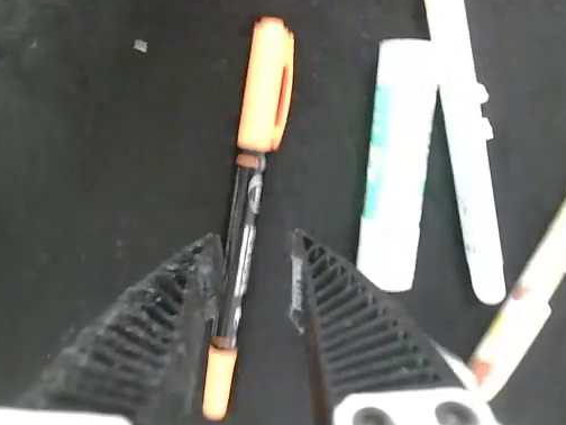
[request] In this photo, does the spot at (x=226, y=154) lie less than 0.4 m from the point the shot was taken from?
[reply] yes
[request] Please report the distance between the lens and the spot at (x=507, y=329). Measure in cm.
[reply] around 21.2 cm
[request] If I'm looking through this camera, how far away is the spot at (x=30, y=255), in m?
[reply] around 0.182 m
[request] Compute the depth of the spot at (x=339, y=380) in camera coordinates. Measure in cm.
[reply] around 8.8 cm
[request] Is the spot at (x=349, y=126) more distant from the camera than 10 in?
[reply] no
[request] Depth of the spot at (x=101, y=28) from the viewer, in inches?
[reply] around 6.7 in
